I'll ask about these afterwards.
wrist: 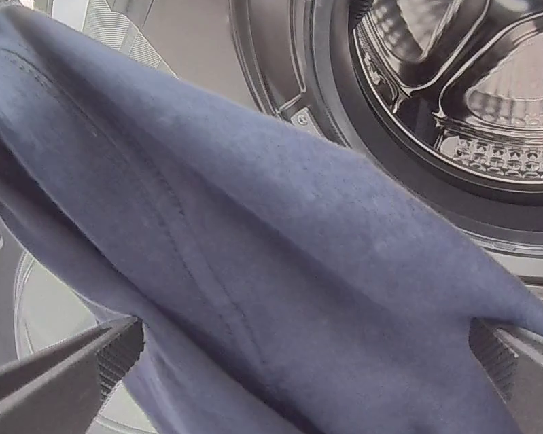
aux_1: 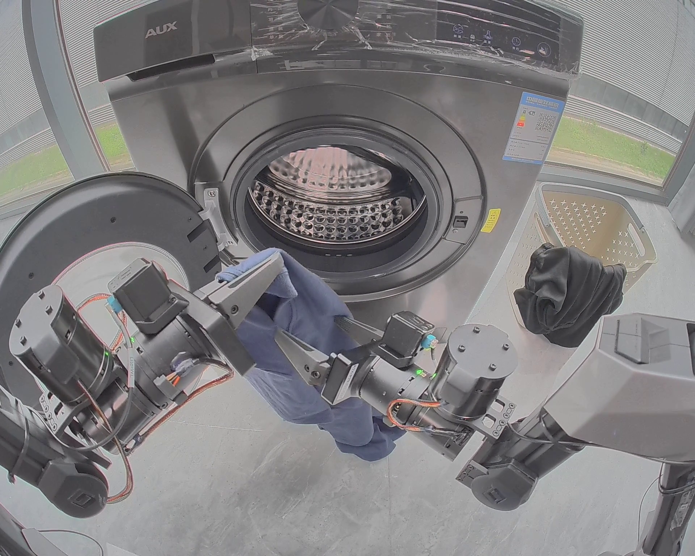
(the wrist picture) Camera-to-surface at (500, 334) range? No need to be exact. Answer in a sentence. The z-distance from the camera to the surface at (500, 334) is 9 cm.
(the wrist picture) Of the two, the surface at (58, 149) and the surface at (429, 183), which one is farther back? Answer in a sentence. Comparing how far the surface at (58, 149) and the surface at (429, 183) are from the camera, the farther is the surface at (429, 183).
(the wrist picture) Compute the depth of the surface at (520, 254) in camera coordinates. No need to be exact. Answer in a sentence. The surface at (520, 254) has a depth from the camera of 28 cm.
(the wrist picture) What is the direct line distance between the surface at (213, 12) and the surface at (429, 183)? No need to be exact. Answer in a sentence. Measured in 3D, the distance from the surface at (213, 12) to the surface at (429, 183) is 26 cm.
